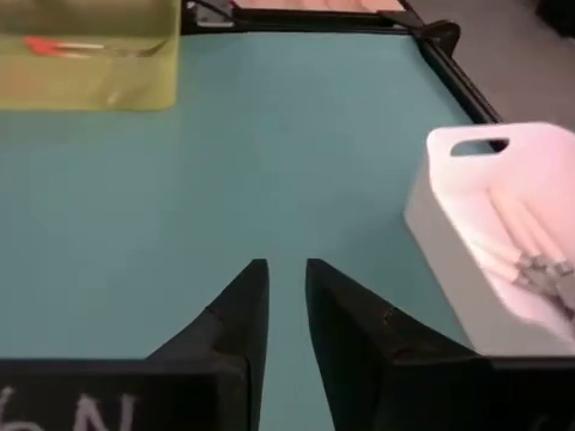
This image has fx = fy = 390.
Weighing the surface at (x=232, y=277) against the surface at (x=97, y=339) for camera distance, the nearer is the surface at (x=97, y=339).
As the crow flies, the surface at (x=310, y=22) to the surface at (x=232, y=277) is 19 in.
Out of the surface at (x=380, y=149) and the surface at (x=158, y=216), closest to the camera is the surface at (x=158, y=216).
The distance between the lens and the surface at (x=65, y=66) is 14 in.
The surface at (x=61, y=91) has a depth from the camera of 15 in.
